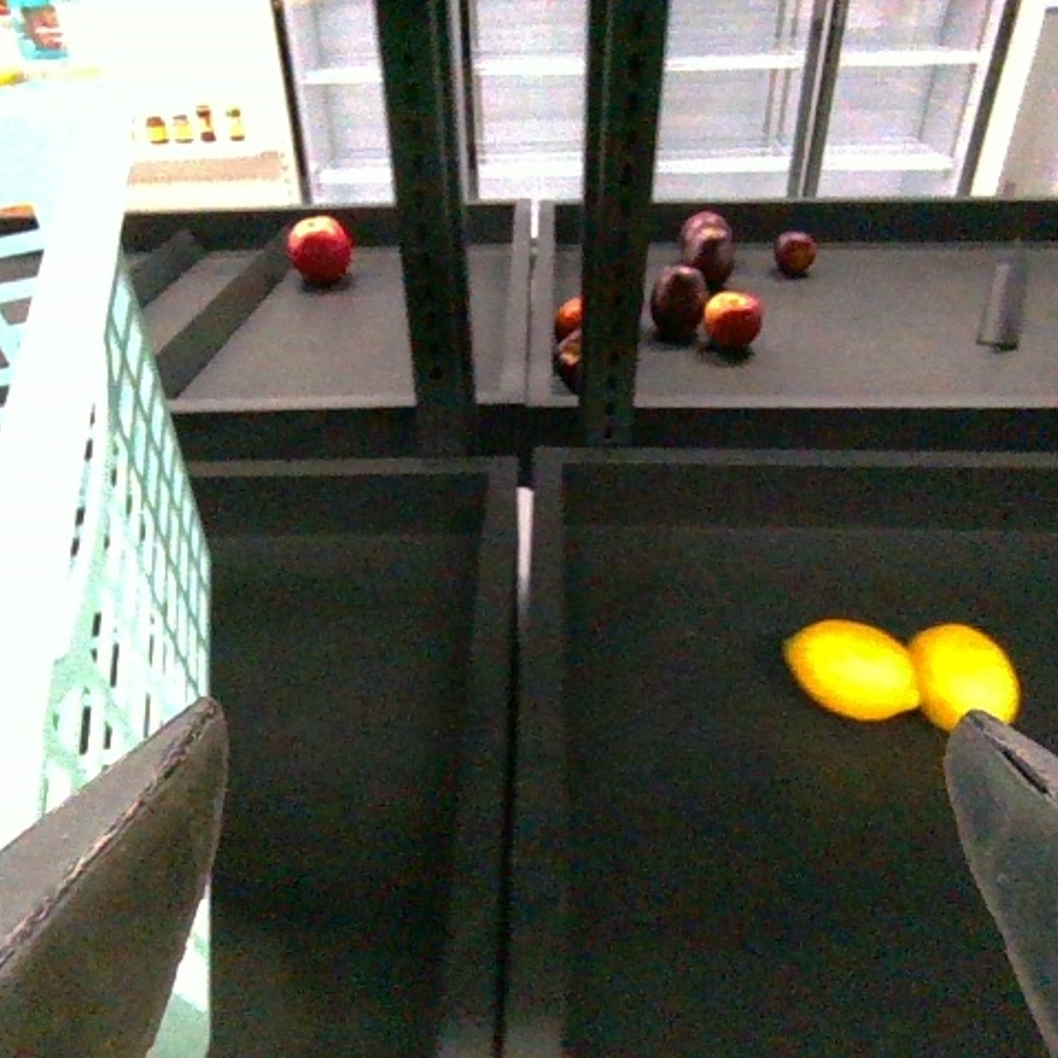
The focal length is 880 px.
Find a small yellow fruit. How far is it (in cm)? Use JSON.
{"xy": [966, 673], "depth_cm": 58.0}
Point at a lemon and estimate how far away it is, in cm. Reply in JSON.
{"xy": [854, 671], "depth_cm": 60.0}
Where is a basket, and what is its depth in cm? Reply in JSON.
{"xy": [12, 560], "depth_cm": 16.9}
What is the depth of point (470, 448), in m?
0.814
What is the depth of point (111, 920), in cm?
7.6
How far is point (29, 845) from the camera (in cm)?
7.4
